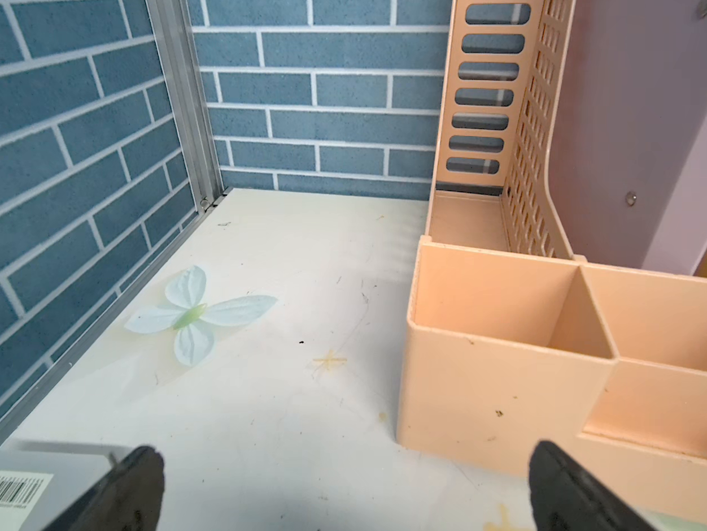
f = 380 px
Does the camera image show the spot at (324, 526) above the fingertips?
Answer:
no
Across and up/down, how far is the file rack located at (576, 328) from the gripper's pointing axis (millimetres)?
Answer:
114 millimetres to the right, 35 millimetres down
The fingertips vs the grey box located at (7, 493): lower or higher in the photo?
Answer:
higher
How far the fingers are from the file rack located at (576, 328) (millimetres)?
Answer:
~146 millimetres
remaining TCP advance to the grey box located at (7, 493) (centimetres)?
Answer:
~5 centimetres
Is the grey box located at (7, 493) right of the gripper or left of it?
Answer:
left
